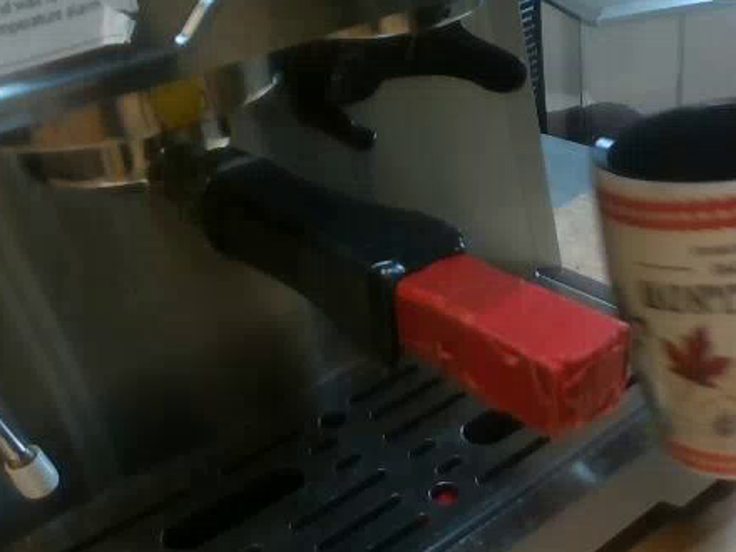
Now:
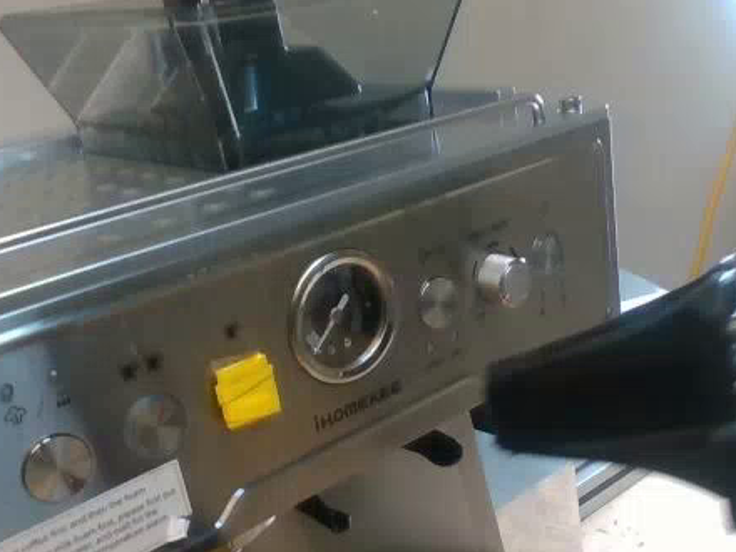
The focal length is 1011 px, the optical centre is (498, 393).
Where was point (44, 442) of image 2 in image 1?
out of view
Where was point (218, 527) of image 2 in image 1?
[179, 44]
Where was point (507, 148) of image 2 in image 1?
out of view
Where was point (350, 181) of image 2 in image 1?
out of view
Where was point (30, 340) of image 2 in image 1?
out of view
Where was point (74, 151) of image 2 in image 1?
out of view
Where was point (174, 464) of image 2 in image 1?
out of view
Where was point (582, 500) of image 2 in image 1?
hidden
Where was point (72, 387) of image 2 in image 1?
out of view
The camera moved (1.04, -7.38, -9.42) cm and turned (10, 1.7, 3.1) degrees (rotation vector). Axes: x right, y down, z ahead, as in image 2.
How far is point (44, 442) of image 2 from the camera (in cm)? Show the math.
Match in image 1: out of view, so can't triangulate
Estimated depth: about 27.3 cm
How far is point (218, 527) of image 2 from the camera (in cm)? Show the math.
Match in image 1: (179, 44)
Lens distortion: small
Without the rotation = (179, 44) rotated by (-10, -1.7, -3.1) degrees = (147, 247)
Shift in y = 247 - 527 = -280 px
Pixels from centre = 247 - 393 = -146 px
Depth = (focal length * move down - pixels from centre * move ahead) / shift = (1011 * (-7.38) - (-146) * (-9.42)) / (-280) = (-7461.18 - 1375.32) / (-280) = -8836.5 / (-280) = 31.6 cm
